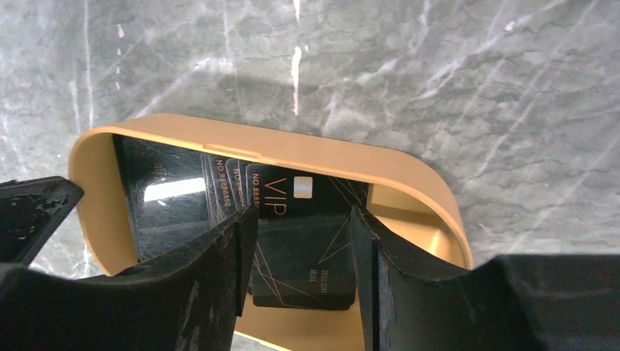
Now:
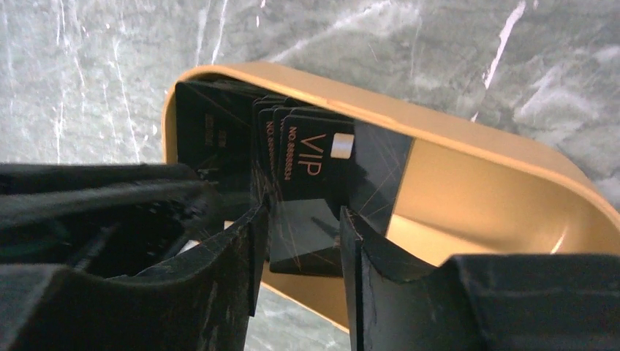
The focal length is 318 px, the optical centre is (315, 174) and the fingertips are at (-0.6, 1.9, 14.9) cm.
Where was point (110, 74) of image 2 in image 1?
[5, 146]
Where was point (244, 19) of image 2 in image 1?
[107, 85]
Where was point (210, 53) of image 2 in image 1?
[87, 116]
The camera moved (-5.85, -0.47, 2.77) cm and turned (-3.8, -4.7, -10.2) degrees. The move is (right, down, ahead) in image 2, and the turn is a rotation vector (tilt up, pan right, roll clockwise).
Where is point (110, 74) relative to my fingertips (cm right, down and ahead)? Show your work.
Match in image 1: (5, 146)
Lens distortion: small
With the camera's turn undone = (5, 146) rotated by (3.8, 4.7, 10.2) degrees = (59, 78)
Parallax in x = 59 - 110 = -51 px
Pixels from centre = 59 - 315 = -256 px
Depth = (focal length × move right - pixels from centre × move ahead) / parallax = (318 × (-5.85) - (-256) × 2.77) / (-51) = (-1860.3 - (-709.12)) / (-51) = -1151.18 / (-51) = 22.6 cm
Right of the camera ≈ -14.8 cm
Down from the camera ≈ -7.1 cm
From the fingertips = (right, down, depth) - fingertips = (-14.8, -7.1, 22.6) - (-0.6, 1.9, 14.9) = (-14.2, -9.0, 7.7) cm
If I closed now, would that point be between the fingertips? no
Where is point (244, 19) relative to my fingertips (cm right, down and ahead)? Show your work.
Match in image 1: (107, 85)
Lens distortion: small
With the camera's turn undone = (107, 85) rotated by (3.8, 4.7, 10.2) degrees = (158, 34)
Parallax in x = 158 - 244 = -86 px
Pixels from centre = 158 - 315 = -157 px
Depth = (focal length × move right - pixels from centre × move ahead) / parallax = (318 × (-5.85) - (-157) × 2.77) / (-86) = (-1860.3 - (-434.89)) / (-86) = -1425.41 / (-86) = 16.6 cm
Right of the camera = (x - centre x) × depth / focal length = (244 - 315) × 16.6 / 318 = -3.7 cm
Down from the camera = (y - centre y) × depth / focal length = (19 - 174) × 16.6 / 318 = -8.1 cm
From the fingertips = (right, down, depth) - fingertips = (-3.7, -8.1, 16.6) - (-0.6, 1.9, 14.9) = (-3.1, -10.0, 1.7) cm
If I closed now, would that point be between the fingertips? no
